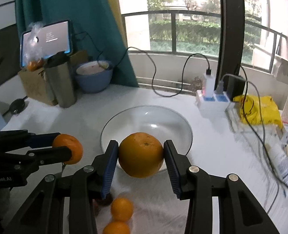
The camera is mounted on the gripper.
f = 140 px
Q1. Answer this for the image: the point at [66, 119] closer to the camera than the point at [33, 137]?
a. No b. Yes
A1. a. No

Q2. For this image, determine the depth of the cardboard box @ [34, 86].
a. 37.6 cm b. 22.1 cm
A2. a. 37.6 cm

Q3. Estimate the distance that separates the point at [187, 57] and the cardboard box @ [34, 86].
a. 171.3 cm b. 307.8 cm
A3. a. 171.3 cm

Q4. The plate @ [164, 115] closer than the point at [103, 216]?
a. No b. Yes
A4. a. No

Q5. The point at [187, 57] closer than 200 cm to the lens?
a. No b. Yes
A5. b. Yes

